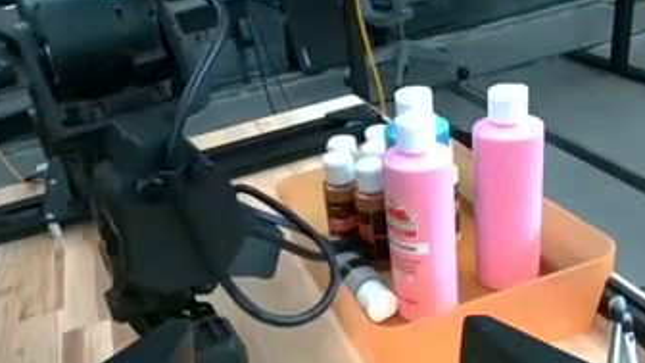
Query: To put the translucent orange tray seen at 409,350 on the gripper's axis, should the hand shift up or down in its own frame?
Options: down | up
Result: down
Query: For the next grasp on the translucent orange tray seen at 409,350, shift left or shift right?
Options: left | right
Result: right
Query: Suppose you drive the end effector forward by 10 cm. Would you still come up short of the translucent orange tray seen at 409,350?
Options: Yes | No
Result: Yes
